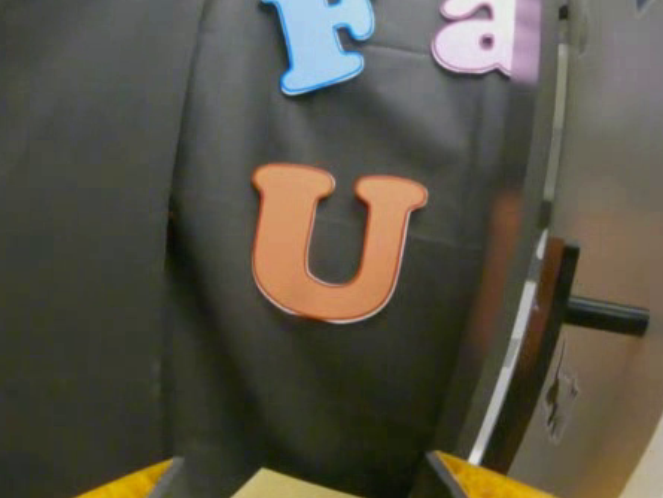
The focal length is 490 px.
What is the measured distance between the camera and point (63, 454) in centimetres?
66.7

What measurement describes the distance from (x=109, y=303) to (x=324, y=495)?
0.573 meters

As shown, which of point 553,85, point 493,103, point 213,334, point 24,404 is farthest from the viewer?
point 213,334

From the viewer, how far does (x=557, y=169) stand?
0.309 meters

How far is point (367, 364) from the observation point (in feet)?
2.864

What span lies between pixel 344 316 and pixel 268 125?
43.5 centimetres

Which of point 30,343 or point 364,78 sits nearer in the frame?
point 30,343

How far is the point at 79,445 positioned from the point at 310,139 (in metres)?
0.770

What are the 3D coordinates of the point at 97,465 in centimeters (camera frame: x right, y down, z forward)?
(-44.1, 46.8, 74.0)

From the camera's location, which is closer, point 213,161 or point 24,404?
point 24,404

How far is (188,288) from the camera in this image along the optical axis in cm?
93.5

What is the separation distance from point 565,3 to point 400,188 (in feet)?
1.772

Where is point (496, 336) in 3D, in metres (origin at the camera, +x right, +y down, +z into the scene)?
(0.120, 0.071, 0.325)

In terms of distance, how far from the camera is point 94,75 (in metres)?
0.634

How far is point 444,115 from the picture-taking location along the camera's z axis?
31.78 inches

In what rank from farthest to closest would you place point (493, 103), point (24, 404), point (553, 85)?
1. point (493, 103)
2. point (24, 404)
3. point (553, 85)

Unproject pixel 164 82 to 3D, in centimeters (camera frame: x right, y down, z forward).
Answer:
(-29.8, -34.2, 77.6)

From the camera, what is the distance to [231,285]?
915 mm

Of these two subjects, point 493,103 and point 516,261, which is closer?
point 516,261

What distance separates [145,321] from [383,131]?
1.944ft

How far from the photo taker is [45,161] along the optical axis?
1.944 ft

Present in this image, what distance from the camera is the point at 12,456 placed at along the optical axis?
57.0 cm

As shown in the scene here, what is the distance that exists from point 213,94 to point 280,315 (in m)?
0.506
